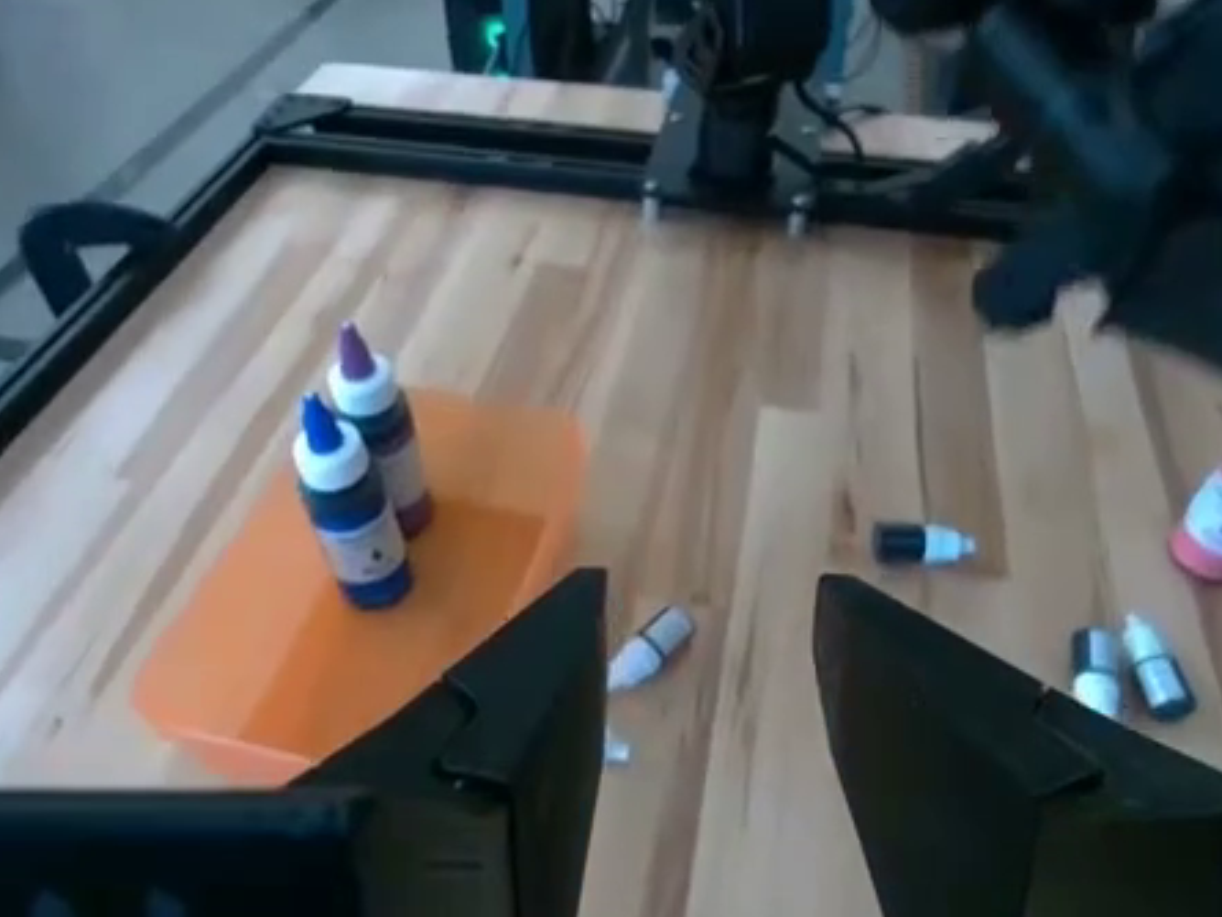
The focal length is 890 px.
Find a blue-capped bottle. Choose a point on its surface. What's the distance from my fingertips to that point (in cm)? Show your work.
Where the fingertips would meet: pixel (728, 619), depth ~ 11.0 cm
Blue-capped bottle: pixel (355, 525), depth ~ 37.9 cm
Forward = object depth - fingertip depth = 37.9 - 11.0 = 26.9 cm
Right of the fingertips ~ -13.4 cm
Down from the fingertips ~ 0.7 cm
Straight-line distance = sqrt(forward**2 + right**2 + down**2) = sqrt(26.9**2 + (-13.4)**2 + 0.7**2) = 30.1 cm
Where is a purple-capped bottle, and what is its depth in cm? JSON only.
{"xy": [361, 374], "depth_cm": 38.8}
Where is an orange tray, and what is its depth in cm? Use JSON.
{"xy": [275, 674], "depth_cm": 39.9}
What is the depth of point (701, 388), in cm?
53.8
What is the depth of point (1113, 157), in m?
0.34
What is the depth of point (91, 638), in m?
0.41
